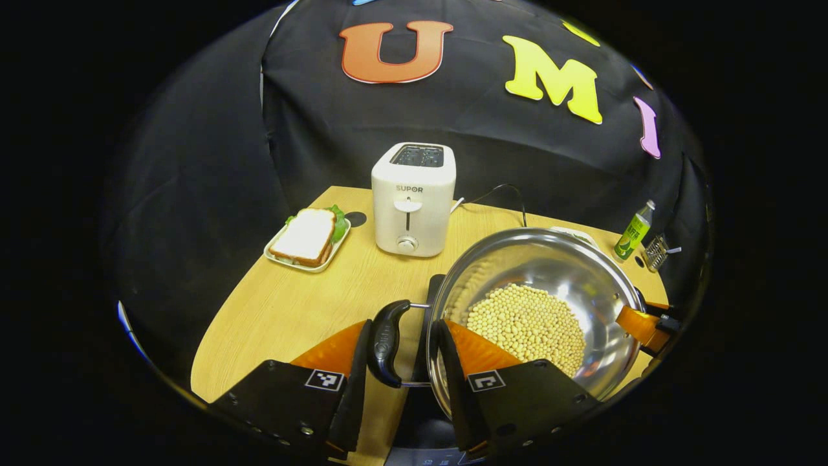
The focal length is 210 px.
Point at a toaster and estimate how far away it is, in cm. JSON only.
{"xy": [413, 197], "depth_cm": 26.3}
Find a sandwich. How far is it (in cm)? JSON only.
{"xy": [305, 237], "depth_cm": 31.2}
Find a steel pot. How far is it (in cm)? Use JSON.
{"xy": [536, 304], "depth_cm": 20.4}
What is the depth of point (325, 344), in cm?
10.0
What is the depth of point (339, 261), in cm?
32.7
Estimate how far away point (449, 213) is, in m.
0.298
